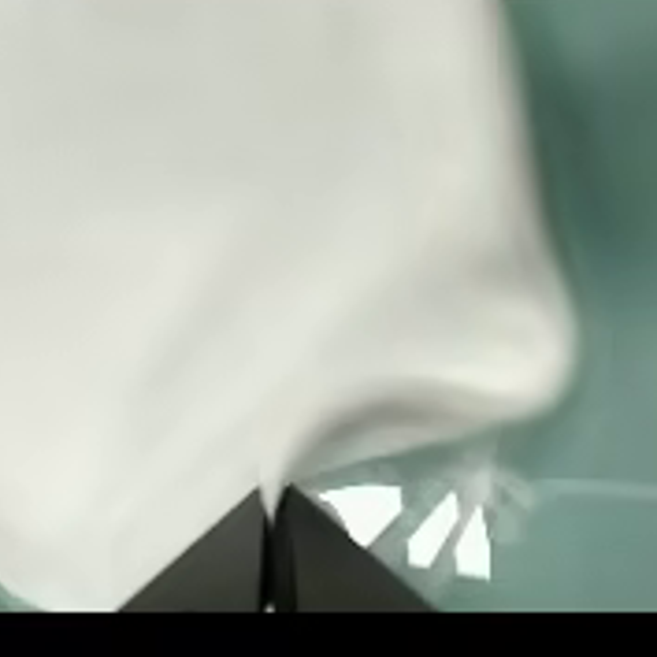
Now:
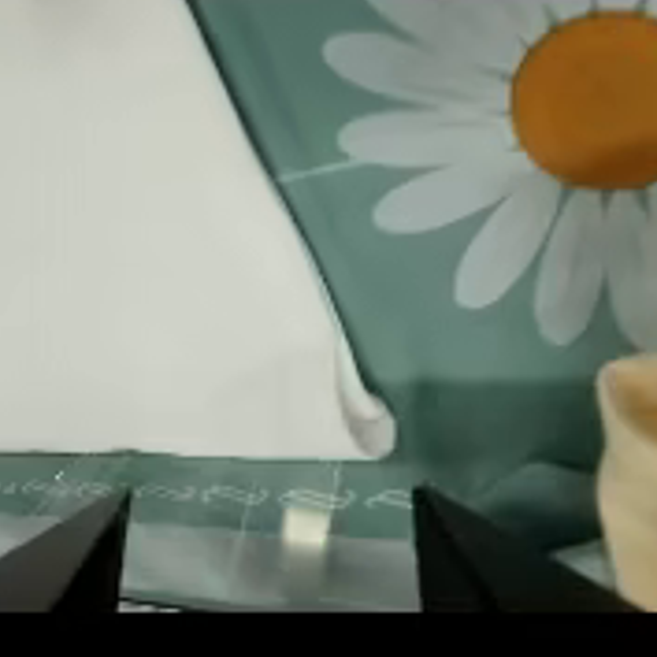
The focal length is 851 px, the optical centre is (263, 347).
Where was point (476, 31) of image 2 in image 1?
out of view
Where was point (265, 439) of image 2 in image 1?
out of view
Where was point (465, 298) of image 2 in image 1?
out of view
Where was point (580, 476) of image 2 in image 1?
out of view
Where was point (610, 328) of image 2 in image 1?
out of view
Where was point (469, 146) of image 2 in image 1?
out of view
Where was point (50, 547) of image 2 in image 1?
on the gripper
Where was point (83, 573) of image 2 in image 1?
on the gripper
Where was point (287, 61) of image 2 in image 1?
out of view
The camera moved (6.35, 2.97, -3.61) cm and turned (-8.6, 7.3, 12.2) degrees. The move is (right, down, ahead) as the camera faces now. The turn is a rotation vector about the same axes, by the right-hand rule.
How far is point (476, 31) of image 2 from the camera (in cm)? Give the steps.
In image 1: out of view, so can't triangulate
Depth by eye ~ 16.9 cm
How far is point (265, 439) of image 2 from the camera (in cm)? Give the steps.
In image 1: out of view, so can't triangulate
Depth by eye ~ 27.6 cm
